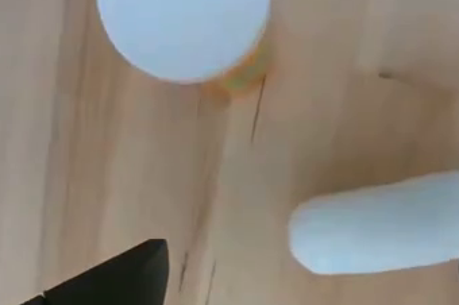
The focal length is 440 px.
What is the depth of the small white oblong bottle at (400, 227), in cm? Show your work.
Physical span ≈ 3.7 cm
Edges: (392, 184), (408, 267)
Apparent span = √((408 - 392)² + (267 - 184)²) = 85 px
Distance from the camera = focal length × physical span / apparent span = 440 × 3.7 / 85 = 19.2 cm
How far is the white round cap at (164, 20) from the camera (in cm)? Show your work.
Physical span ≈ 5.2 cm
Edges: (101, 20), (267, 20)
Apparent span = 267 - 101 = 166 px
Distance from the camera = focal length × physical span / apparent span = 440 × 5.2 / 166 = 13.8 cm
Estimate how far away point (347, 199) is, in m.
0.192
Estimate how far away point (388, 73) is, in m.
0.200
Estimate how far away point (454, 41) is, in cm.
19.6
